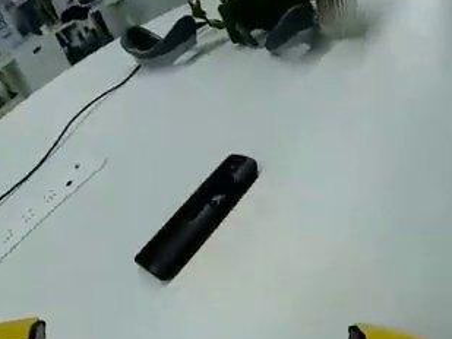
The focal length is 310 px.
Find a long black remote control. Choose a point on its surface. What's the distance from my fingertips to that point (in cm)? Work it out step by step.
Where the fingertips would meet: pixel (193, 289), depth ≈ 12.4 cm
Long black remote control: pixel (166, 253), depth ≈ 26.5 cm
Ahead = object depth - fingertip depth = 26.5 - 12.4 = 14.1 cm
Right of the fingertips ≈ -2.7 cm
Down from the fingertips ≈ 2.3 cm
Distance = √(ahead² + right² + down²) = √(14.1² + (-2.7)² + 2.3²) = 14.5 cm
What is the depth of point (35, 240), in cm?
34.0
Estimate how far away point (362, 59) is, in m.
0.429
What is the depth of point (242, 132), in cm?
37.5
